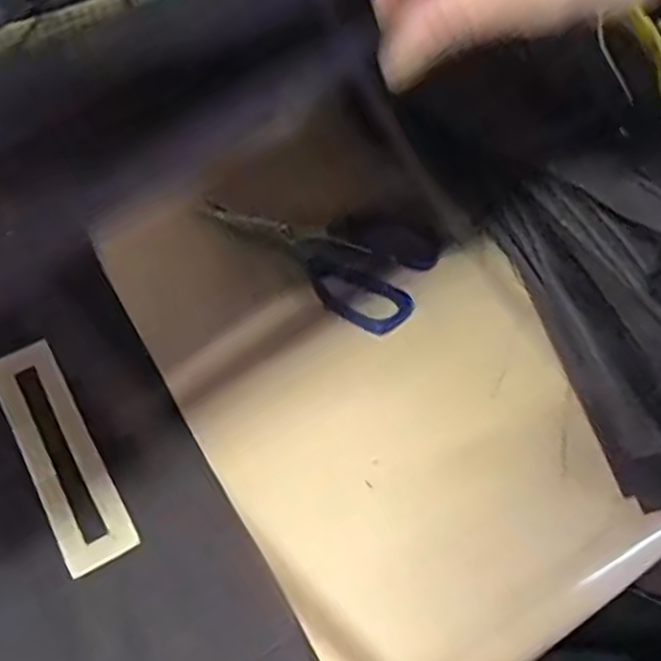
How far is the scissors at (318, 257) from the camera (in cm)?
50.6
